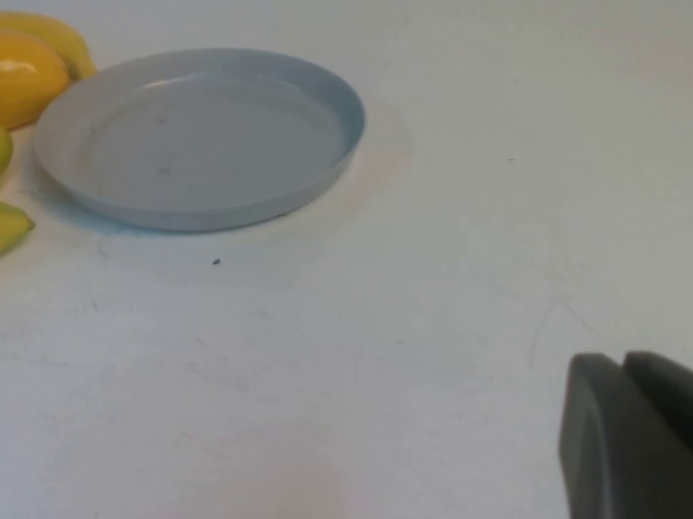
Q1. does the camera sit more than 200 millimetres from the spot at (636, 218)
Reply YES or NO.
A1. YES

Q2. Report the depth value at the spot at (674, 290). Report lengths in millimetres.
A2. 348

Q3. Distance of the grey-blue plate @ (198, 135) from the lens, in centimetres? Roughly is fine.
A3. 45

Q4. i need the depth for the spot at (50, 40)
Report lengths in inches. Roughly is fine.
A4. 19

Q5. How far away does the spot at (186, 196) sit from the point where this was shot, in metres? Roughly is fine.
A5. 0.40

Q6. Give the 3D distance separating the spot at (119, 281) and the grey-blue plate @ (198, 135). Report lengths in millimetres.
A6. 135

